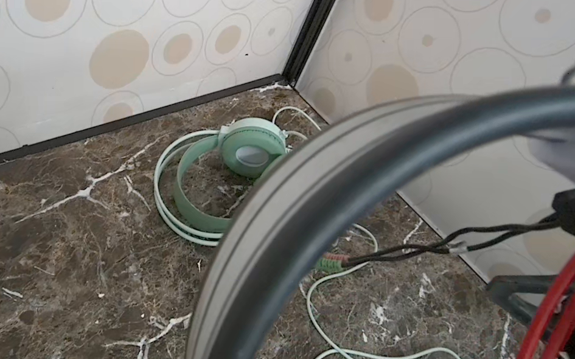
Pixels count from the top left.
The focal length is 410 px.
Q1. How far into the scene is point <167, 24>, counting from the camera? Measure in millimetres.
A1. From the viewpoint of this photo, point <167, 24> is 622 millimetres away.

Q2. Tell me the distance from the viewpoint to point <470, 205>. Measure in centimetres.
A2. The distance from the camera to point <470, 205> is 80.3 centimetres.

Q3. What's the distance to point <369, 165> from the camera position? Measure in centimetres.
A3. From the viewpoint of this photo, point <369, 165> is 7.3 centimetres away.

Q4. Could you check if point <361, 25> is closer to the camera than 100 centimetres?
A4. Yes

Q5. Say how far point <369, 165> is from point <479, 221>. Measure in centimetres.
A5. The actual distance between point <369, 165> and point <479, 221> is close to 79.3 centimetres.

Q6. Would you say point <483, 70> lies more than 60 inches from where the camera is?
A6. No

